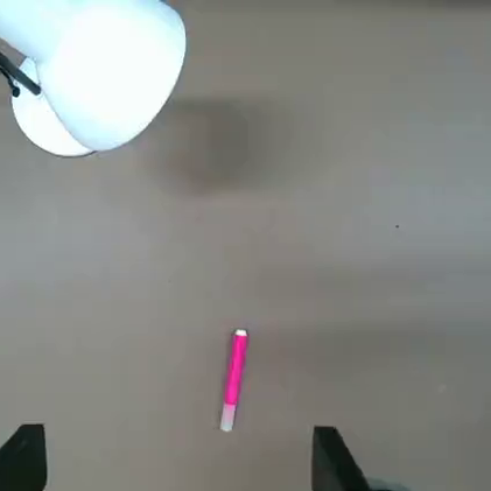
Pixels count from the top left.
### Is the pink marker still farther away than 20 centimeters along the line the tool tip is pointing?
yep

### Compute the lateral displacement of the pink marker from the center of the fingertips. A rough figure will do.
right 4 centimeters

